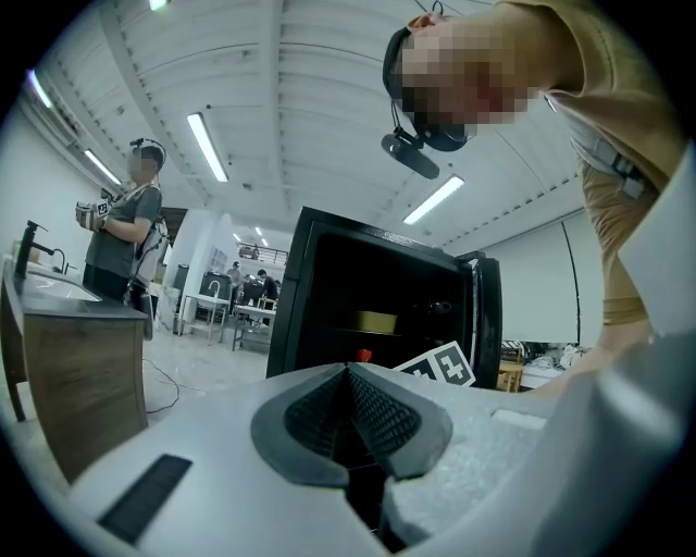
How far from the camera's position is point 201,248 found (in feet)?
8.830

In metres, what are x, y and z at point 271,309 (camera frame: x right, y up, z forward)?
(-1.508, -0.627, 3.105)

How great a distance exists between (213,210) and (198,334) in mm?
2689

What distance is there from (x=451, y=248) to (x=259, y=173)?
14.339 ft

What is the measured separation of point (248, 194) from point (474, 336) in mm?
3871

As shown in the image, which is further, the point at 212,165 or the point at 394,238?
the point at 212,165

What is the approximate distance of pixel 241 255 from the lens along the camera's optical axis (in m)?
3.711

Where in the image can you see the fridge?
(326, 293)

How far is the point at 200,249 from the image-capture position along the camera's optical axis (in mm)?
2680

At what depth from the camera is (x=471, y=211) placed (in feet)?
8.045

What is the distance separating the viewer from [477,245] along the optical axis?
9.484 ft

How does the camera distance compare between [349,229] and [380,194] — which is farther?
[380,194]

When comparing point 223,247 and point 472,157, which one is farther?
point 223,247

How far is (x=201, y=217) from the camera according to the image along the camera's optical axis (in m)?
3.059

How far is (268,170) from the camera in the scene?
2.246 meters

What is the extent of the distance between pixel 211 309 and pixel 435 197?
13.582 ft

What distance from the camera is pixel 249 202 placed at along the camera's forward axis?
10.196 feet

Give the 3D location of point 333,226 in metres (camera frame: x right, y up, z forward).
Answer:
(-0.020, 0.079, 0.243)
